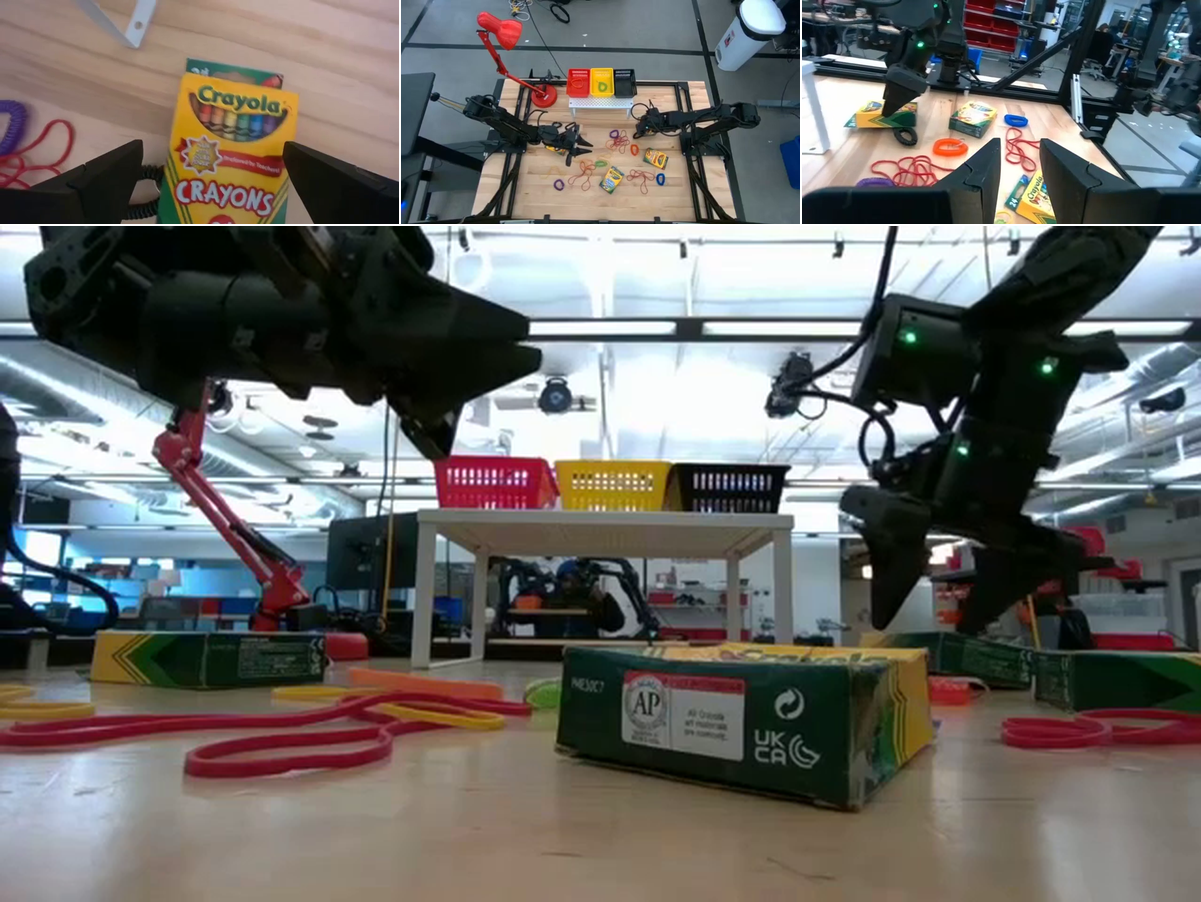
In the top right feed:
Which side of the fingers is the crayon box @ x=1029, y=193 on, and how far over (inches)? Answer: Right 1.0 inches
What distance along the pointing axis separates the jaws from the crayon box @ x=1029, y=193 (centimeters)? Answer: Approx. 12.5 centimeters
